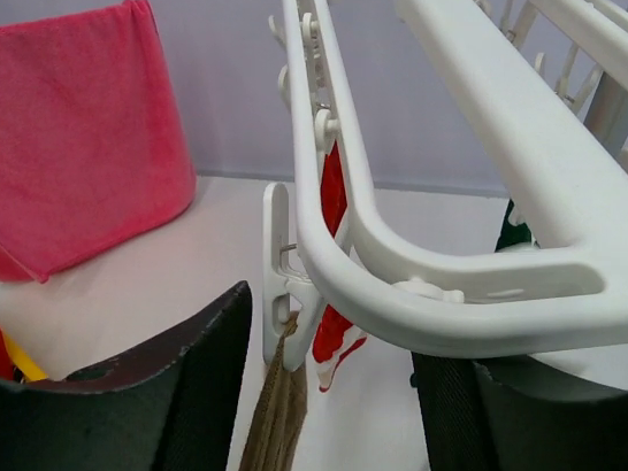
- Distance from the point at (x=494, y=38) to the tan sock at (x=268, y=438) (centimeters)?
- 15.7 centimeters
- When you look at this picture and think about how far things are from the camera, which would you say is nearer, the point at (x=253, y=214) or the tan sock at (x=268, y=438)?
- the tan sock at (x=268, y=438)
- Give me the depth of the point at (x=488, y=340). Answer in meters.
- 0.084 meters
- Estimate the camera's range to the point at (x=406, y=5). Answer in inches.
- 7.5 inches
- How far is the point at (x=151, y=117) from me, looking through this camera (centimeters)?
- 57.3 centimeters
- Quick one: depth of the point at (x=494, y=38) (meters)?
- 0.160 meters
